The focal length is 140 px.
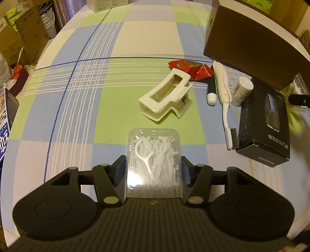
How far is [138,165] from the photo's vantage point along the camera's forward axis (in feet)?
0.427

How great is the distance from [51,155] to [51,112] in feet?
0.242

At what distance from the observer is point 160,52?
260 millimetres

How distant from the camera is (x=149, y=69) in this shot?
0.237 m

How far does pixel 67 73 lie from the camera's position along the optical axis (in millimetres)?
228

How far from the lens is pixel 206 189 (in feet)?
0.227

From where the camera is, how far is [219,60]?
0.848ft

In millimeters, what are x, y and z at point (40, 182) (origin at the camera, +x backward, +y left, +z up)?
(-144, 165, -82)

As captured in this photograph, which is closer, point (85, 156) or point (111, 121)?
point (85, 156)

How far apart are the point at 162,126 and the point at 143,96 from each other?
4.7 cm

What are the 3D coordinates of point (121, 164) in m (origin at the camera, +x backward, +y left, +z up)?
(-0.118, 0.030, -0.034)

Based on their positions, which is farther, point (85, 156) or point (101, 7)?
point (101, 7)

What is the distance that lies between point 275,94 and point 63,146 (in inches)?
13.55

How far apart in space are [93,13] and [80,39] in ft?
0.623

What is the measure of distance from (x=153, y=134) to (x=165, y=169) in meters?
0.037

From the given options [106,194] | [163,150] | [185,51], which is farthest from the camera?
[185,51]

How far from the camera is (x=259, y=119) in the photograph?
0.155 metres

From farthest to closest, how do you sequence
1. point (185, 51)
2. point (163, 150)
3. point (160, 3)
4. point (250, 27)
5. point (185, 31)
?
point (160, 3) → point (185, 31) → point (185, 51) → point (250, 27) → point (163, 150)

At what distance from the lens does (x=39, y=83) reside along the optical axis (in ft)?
0.712

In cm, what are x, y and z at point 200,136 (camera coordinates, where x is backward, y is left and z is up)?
(-18.9, -6.0, -1.7)

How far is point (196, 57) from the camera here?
0.262 metres

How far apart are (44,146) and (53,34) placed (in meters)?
1.311

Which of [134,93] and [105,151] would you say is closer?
[105,151]
